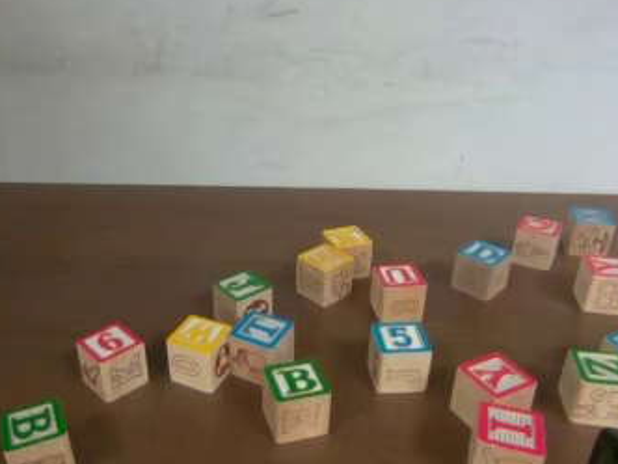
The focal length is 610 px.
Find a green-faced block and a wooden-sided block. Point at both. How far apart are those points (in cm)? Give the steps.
Green-faced block: at (32, 423), depth ≈ 29.9 cm
Wooden-sided block: at (507, 446), depth ≈ 28.1 cm
Offset in the image plane ≈ 22.8 cm
Depth offset = 29.9 - 28.1 = 1.8 cm
Distance = √(offset in the image plane² + depth offset²) = √(22.8² + 1.8²) = 22.9 cm
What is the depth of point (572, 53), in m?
0.53
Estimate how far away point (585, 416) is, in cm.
32.9
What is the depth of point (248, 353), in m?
0.36
